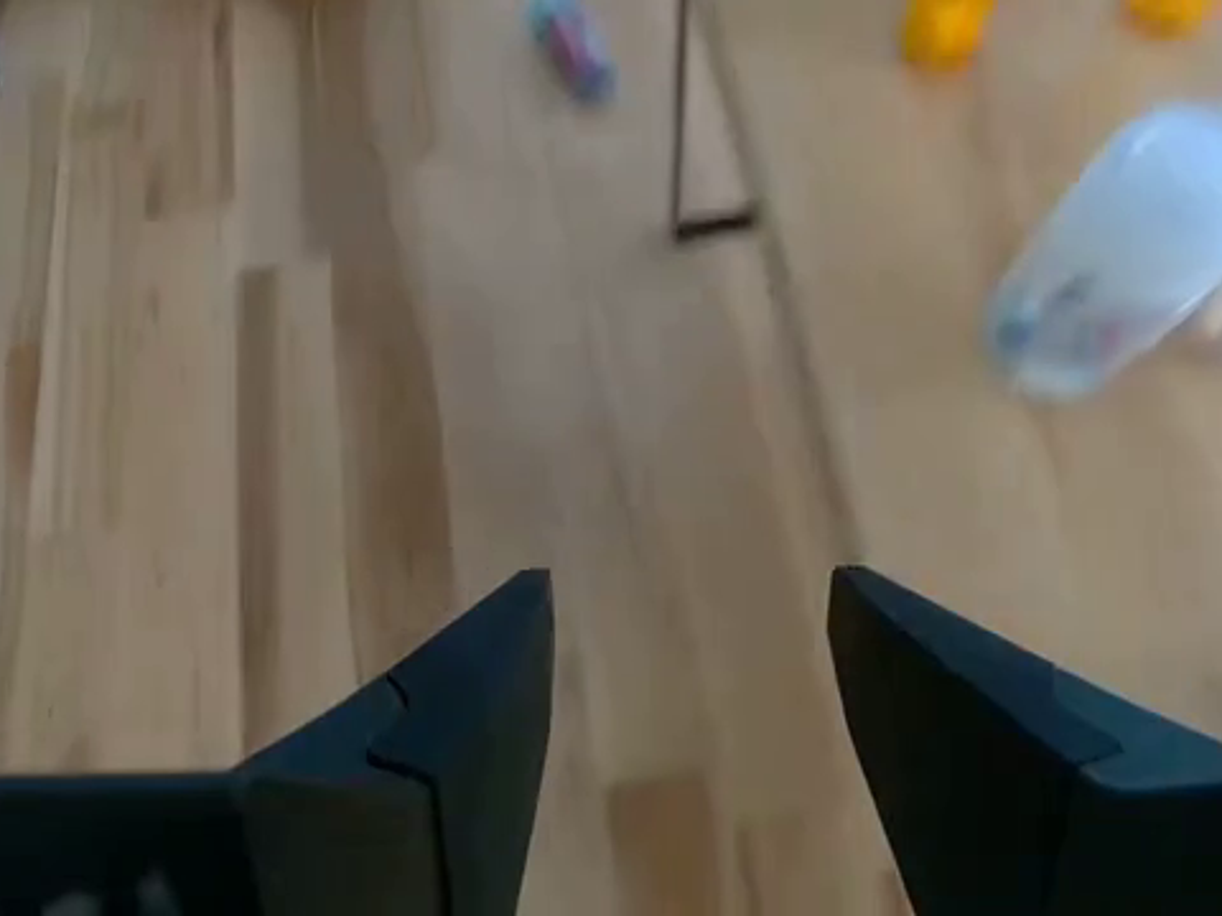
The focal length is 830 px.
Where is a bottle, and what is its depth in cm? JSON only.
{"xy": [1167, 215], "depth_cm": 14.1}
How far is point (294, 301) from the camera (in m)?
0.37
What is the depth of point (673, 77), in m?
0.41
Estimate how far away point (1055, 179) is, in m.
0.21
